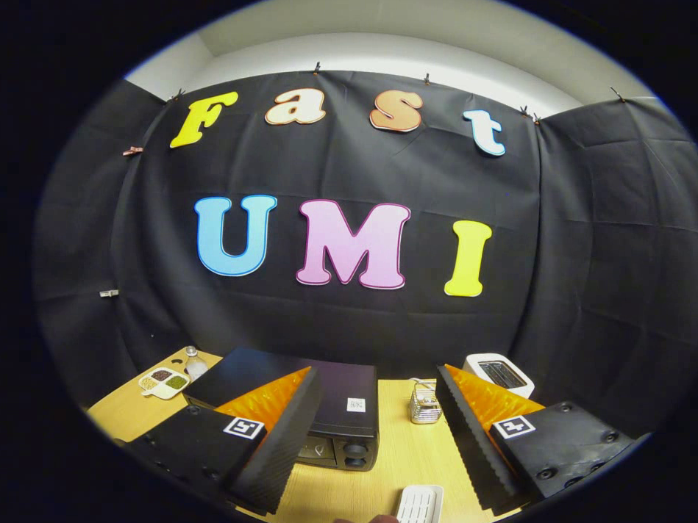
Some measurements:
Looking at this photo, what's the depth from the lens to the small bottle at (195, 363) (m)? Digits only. 0.451
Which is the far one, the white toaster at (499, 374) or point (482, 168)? point (482, 168)
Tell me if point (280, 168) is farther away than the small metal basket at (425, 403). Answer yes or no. yes
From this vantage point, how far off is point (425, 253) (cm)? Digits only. 83.6
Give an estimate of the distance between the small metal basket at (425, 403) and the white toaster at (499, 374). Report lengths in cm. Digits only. 18.0
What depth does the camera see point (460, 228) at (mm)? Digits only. 840
